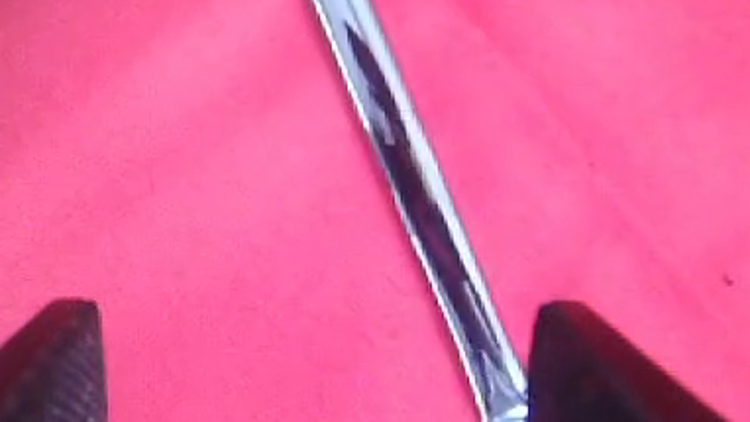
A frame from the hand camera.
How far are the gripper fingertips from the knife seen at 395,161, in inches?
2.6
